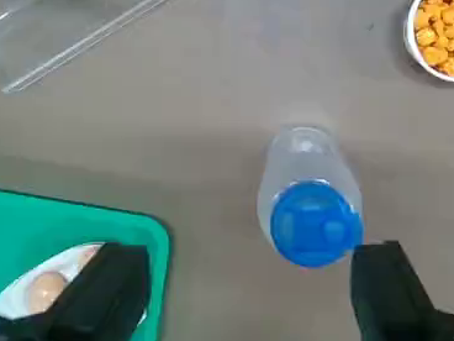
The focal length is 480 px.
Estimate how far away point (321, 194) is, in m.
0.35
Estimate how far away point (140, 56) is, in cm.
58.6
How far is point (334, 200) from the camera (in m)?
0.35
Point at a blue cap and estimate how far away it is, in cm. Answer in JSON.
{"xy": [313, 225], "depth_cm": 35.0}
